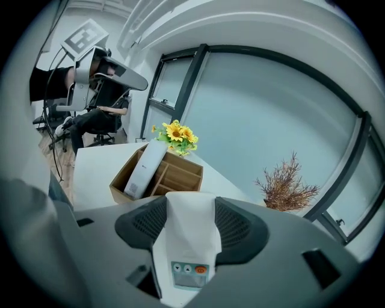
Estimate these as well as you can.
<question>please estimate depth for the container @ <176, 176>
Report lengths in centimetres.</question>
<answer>24.1 cm</answer>
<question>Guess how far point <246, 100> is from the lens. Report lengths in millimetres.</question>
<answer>621 mm</answer>
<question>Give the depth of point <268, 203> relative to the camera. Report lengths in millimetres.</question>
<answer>255 mm</answer>
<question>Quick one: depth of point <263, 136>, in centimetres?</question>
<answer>59.2 cm</answer>
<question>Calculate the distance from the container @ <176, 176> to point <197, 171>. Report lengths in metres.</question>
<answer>0.074 m</answer>
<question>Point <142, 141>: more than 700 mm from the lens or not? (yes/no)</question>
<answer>yes</answer>
